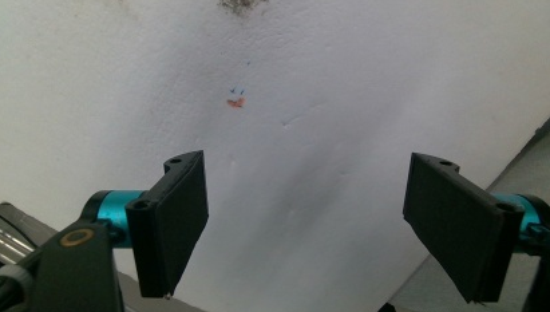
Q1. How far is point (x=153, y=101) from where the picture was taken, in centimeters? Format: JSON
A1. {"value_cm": 16.2}

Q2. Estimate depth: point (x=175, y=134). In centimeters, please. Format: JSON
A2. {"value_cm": 16.5}

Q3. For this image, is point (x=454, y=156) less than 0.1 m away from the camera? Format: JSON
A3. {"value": false}

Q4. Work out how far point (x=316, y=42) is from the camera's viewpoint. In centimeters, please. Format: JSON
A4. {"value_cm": 14.9}

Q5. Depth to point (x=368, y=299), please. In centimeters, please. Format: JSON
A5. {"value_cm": 17.9}

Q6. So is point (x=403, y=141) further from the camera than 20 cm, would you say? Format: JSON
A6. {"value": false}

